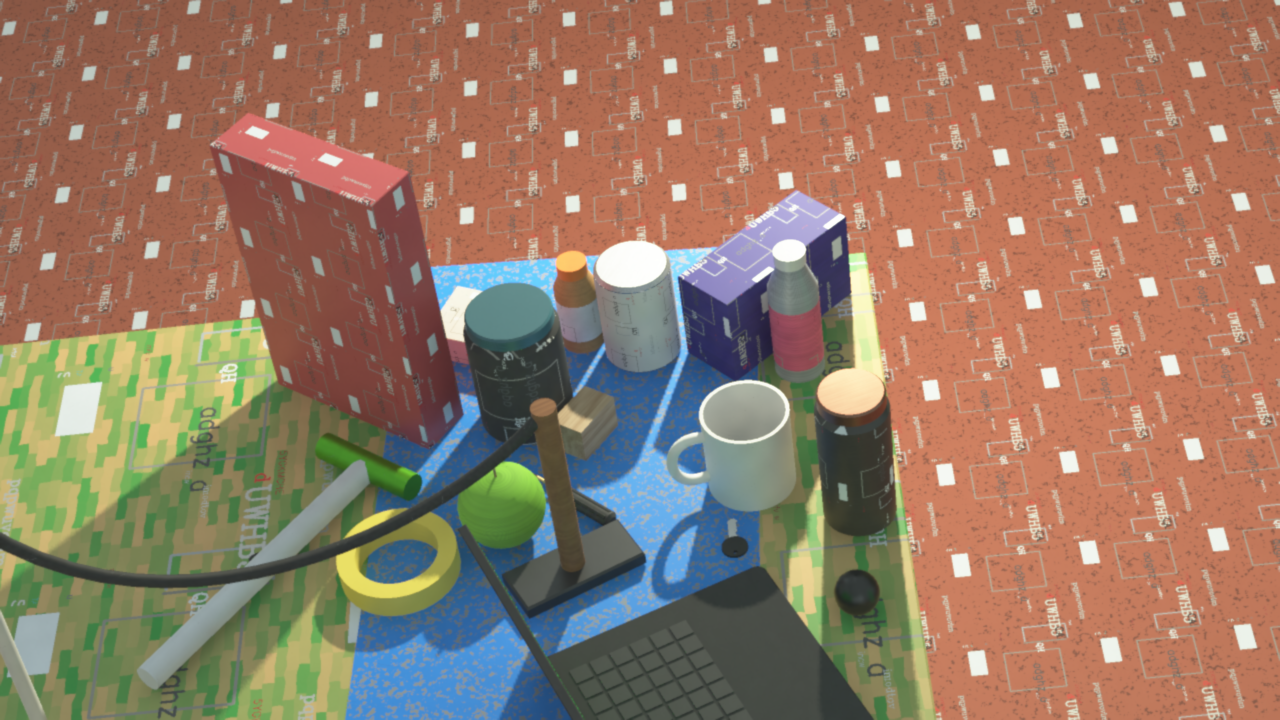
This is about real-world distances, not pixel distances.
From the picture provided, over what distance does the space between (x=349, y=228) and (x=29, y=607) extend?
0.458 metres

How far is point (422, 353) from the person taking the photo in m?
2.314

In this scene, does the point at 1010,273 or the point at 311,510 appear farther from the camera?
the point at 1010,273

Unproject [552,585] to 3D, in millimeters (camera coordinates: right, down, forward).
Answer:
(-77, 198, 2212)

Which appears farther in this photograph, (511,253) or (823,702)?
(511,253)

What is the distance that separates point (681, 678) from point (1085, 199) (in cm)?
170.7

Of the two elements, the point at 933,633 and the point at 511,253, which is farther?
the point at 511,253

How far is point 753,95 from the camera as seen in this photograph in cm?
390.7

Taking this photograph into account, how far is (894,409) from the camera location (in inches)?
132.43

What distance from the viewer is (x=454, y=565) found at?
88.21 inches

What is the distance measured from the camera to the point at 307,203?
223.2cm

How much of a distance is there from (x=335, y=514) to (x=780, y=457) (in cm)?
41.5

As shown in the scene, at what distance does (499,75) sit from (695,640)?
2.016m

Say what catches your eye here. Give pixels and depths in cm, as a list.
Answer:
- hammer (285, 545): 227.4 cm
- jar (515, 355): 228.5 cm

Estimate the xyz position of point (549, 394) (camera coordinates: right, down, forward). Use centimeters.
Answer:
(-8.4, 3.2, 232.9)

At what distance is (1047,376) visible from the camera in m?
3.377

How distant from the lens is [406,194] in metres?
2.213

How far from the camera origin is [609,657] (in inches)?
84.55
